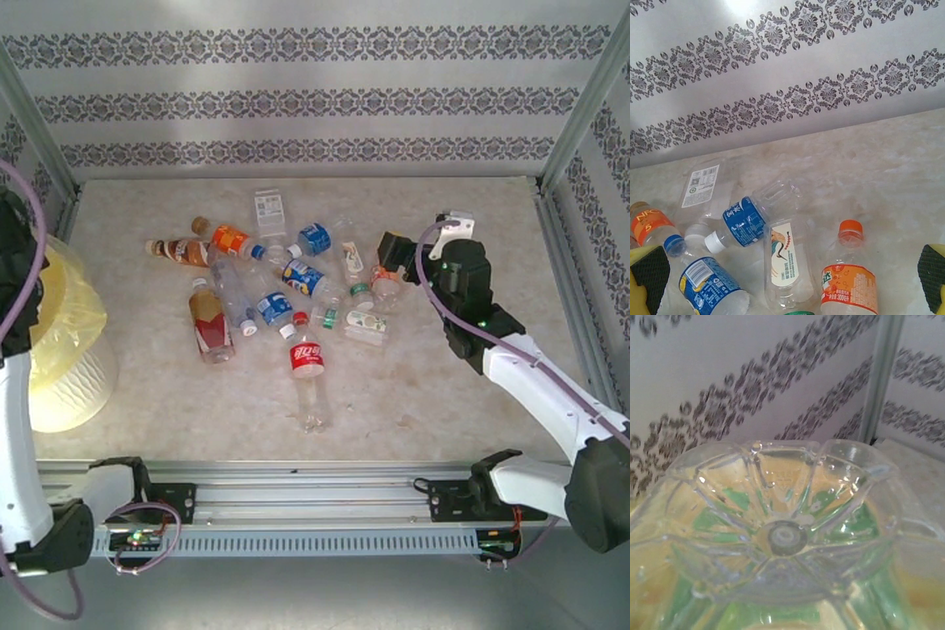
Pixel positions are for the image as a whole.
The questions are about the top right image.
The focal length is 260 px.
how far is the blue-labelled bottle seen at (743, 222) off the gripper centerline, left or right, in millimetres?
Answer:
left 68
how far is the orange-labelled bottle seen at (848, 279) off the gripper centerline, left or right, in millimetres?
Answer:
right 57
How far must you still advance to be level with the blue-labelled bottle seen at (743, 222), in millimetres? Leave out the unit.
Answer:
220
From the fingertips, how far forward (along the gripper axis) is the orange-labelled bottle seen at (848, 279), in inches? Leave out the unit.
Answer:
4.5
